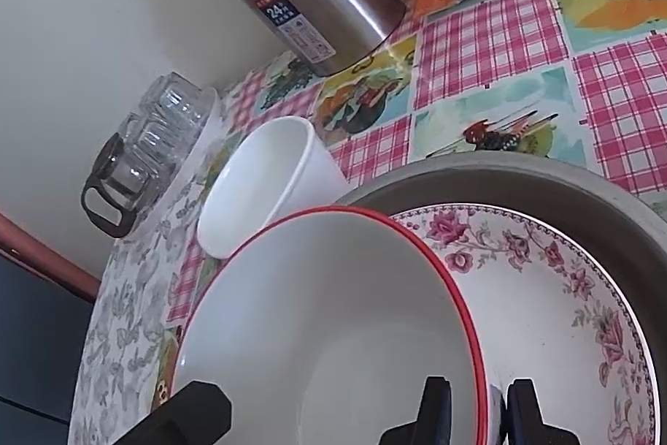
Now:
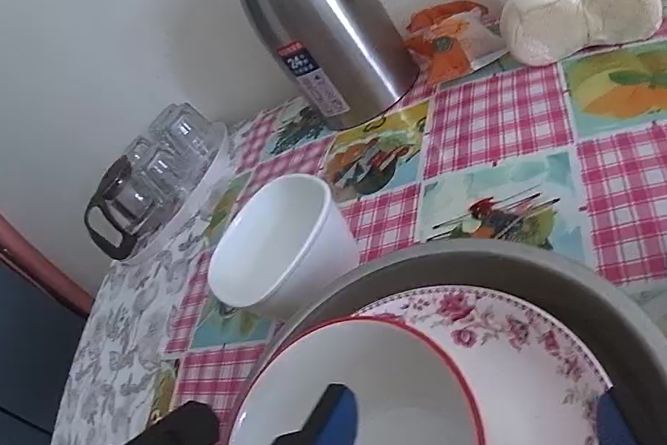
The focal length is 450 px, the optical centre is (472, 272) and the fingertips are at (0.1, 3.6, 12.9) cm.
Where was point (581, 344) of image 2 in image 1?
[588, 255]
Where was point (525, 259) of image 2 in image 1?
[522, 169]
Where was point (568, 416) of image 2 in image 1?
[579, 340]
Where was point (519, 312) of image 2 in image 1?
[517, 225]
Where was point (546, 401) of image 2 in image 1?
[554, 325]
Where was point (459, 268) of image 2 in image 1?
[450, 186]
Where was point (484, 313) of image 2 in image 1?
[479, 232]
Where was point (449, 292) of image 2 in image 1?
[439, 211]
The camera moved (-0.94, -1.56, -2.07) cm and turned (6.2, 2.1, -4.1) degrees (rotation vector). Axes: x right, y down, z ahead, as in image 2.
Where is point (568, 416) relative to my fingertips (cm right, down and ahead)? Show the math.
Match in image 1: (579, 340)
Lens distortion: too large to triangulate
Estimated depth ≈ 17.8 cm
Right of the camera ≈ 4.0 cm
Down from the camera ≈ 6.0 cm
Offset = (right, down, depth) - fingertips = (4.0, 6.0, 17.8) - (0.1, 3.6, 12.9) = (3.9, 2.4, 4.9) cm
If I closed now, would that point be between the fingertips? no
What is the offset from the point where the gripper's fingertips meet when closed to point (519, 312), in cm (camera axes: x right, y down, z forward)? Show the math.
Match in image 1: (517, 225)
Lens distortion: small
With the camera's turn undone = (517, 225) rotated by (-6.2, -2.1, 4.1) degrees = (502, 277)
Shift in y = 277 - 312 = -35 px
Pixels from centre = 277 - 272 = 5 px
Depth = (focal length * move down - pixels from centre * move ahead) / shift = (450 * (-1.56) - 5 * (-2.07)) / (-35) = (-702 - (-10.35)) / (-35) = -691.65 / (-35) = 19.8 cm
Right of the camera = (x - centre x) * depth / focal length = (519 - 472) * 19.8 / 450 = 2.1 cm
Down from the camera = (y - centre y) * depth / focal length = (312 - 272) * 19.8 / 450 = 1.8 cm
Offset = (right, down, depth) - fingertips = (2.1, 1.8, 19.8) - (0.1, 3.6, 12.9) = (2.0, -1.8, 6.9) cm
If I closed now, would that point be between the fingertips? no
